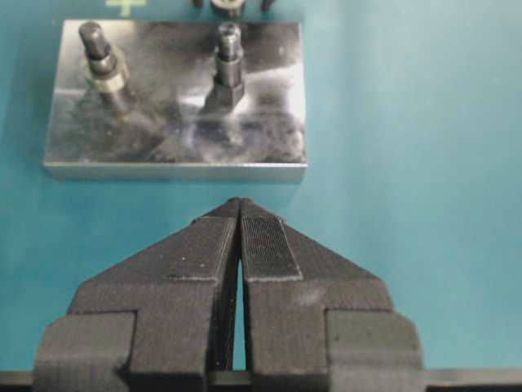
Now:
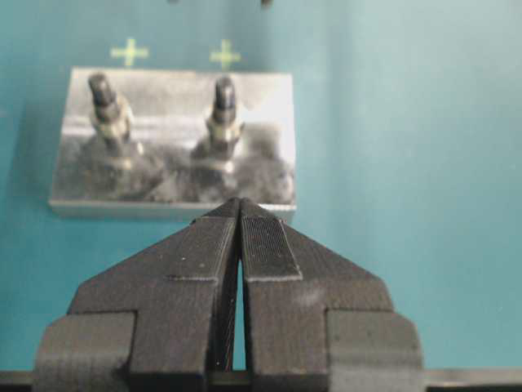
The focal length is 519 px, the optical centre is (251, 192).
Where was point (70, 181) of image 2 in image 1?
[65, 141]
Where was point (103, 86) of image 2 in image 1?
[96, 38]
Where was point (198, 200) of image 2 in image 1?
[202, 159]
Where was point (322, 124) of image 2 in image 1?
[334, 75]
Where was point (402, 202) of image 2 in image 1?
[419, 159]
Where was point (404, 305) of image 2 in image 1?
[422, 267]
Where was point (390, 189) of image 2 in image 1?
[406, 145]
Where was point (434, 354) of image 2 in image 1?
[452, 318]
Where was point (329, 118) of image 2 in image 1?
[341, 69]
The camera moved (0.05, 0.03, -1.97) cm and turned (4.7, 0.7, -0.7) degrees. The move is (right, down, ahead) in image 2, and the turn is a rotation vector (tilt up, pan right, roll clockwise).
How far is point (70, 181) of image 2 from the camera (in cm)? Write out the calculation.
Same point in image 1: (65, 141)
Lens distortion: small
Without the rotation = (65, 141) rotated by (-4.7, -0.7, 0.7) degrees = (59, 181)
Disparity in x = 59 − 70 = -11 px
Pixels from centre = 59 − 251 = -192 px
Depth = (focal length × move right − pixels from centre × move ahead) ÷ disparity = (519 × 0.05 − (-192) × (-1.97)) ÷ (-11) = (25.95 − 378.24) ÷ (-11) = -352.29 ÷ (-11) = 32.0 cm
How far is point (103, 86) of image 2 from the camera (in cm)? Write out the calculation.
Same point in image 1: (96, 38)
Lens distortion: small
Without the rotation = (96, 38) rotated by (-4.7, -0.7, 0.7) degrees = (94, 81)
Disparity in x = 94 − 103 = -9 px, too small to triangulate
Estimated depth ≈ 28.8 cm
